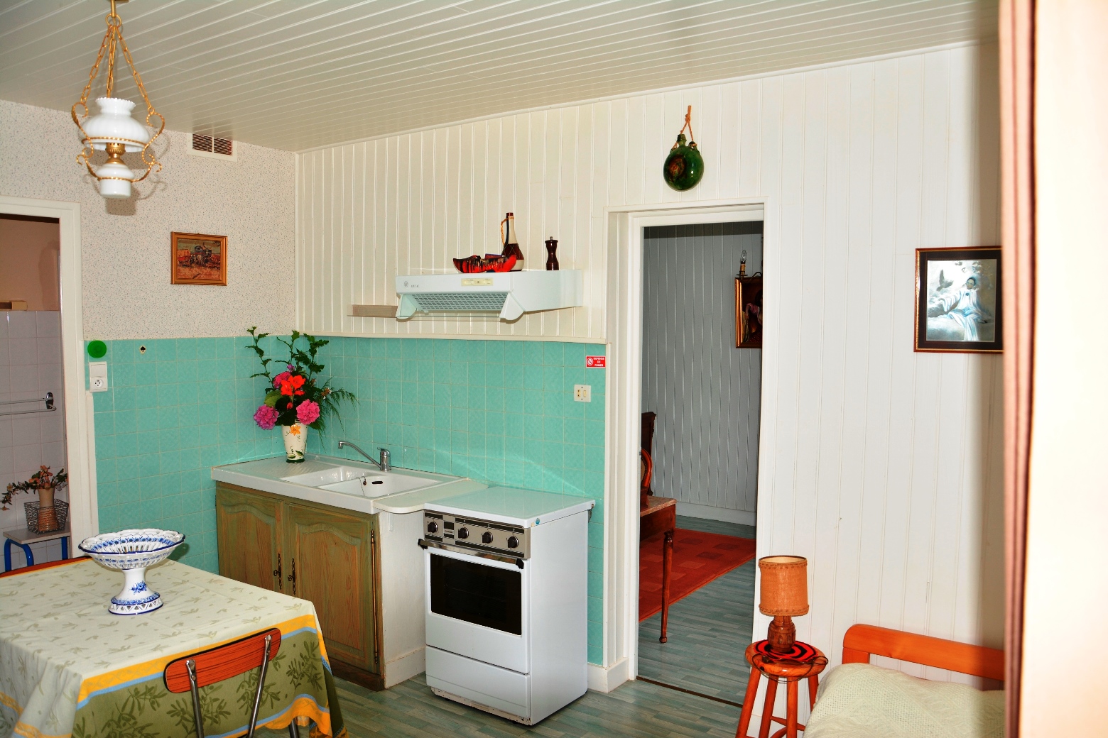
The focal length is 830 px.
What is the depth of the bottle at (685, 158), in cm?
321.9
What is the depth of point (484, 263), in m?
3.347
